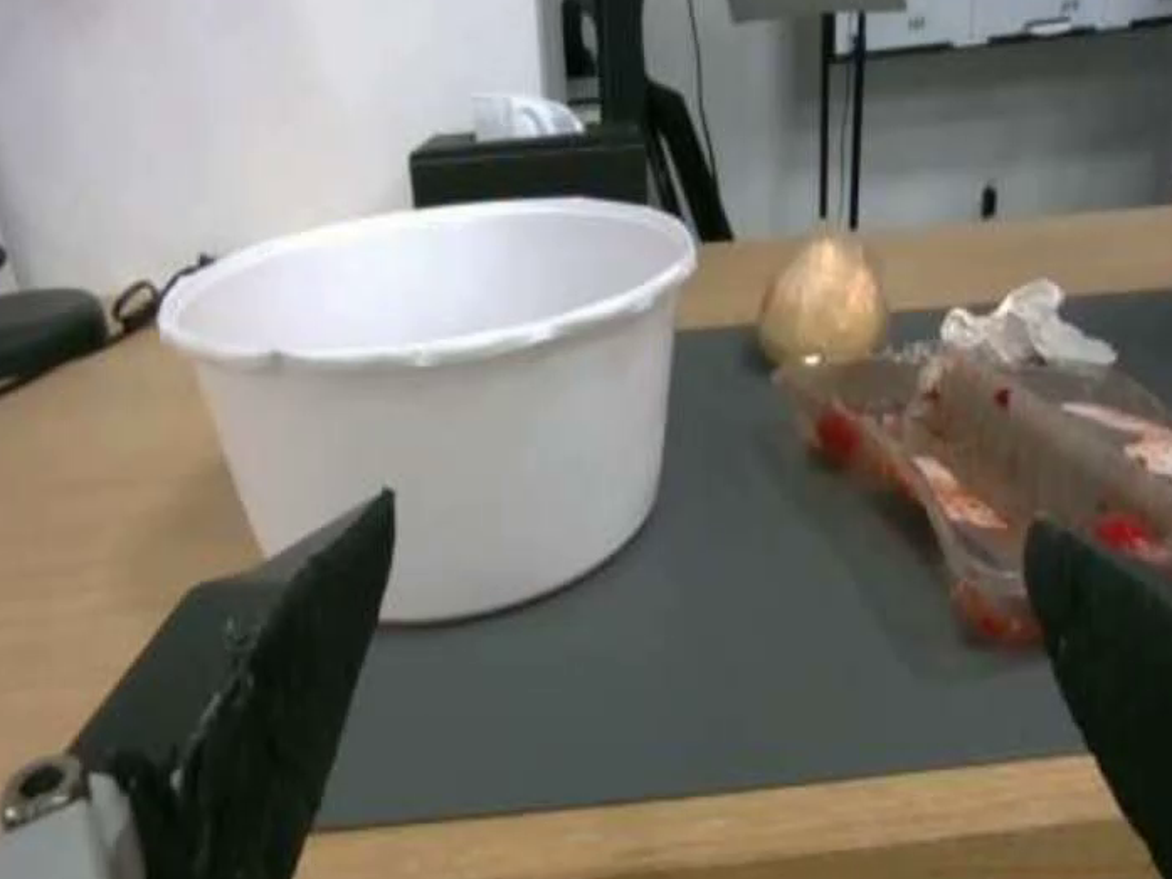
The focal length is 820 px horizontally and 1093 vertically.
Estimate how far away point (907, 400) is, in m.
0.437
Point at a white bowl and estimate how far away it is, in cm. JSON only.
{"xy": [468, 358], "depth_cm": 27.2}
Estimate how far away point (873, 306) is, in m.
0.508
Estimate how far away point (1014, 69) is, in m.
2.896
